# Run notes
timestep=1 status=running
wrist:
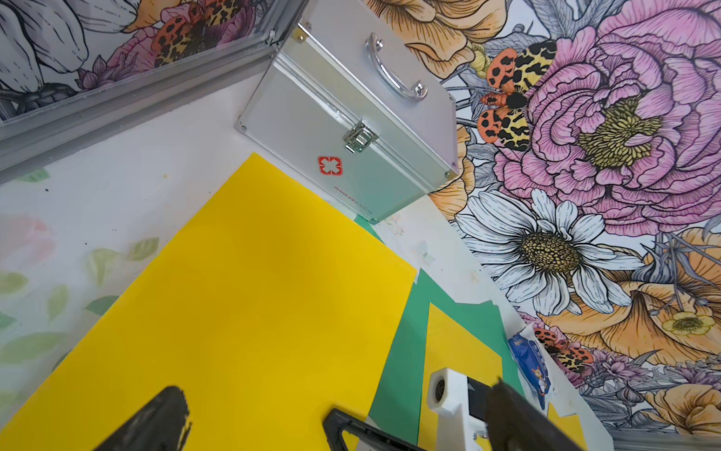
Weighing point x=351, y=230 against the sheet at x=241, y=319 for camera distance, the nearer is the sheet at x=241, y=319.
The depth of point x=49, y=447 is 15.3 cm.
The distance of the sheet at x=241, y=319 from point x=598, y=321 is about 73.7 cm.
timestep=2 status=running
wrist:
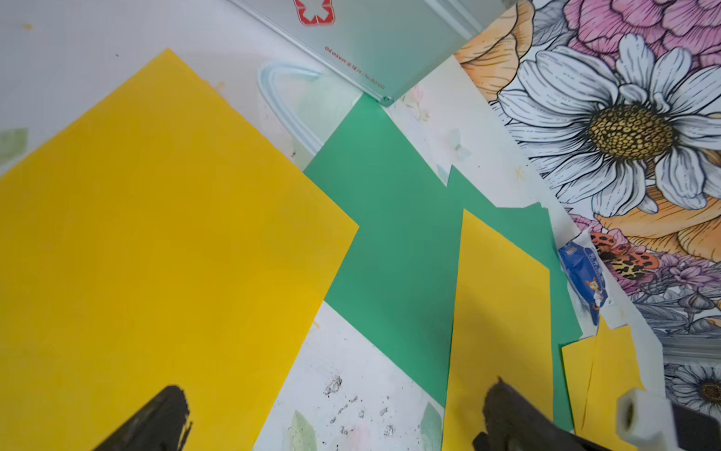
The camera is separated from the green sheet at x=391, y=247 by 32.2 cm.
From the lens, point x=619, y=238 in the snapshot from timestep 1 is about 56.7 cm away.
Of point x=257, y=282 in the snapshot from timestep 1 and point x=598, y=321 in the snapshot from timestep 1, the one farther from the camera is point x=598, y=321 in the snapshot from timestep 1.
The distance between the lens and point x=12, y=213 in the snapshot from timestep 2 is 16.0 cm.
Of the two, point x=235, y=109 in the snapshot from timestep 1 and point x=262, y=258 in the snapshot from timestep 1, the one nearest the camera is point x=262, y=258 in the snapshot from timestep 1.
